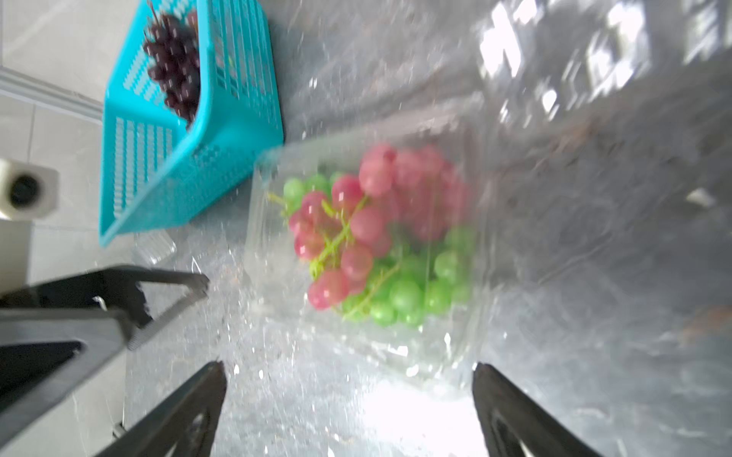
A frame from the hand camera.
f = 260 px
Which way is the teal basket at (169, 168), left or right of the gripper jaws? Should be left.
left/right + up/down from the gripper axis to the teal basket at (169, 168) It's 16.5cm left and 3.1cm up in the gripper's frame.
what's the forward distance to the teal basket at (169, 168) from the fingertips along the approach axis Roughly 16.2cm ahead of the tips.
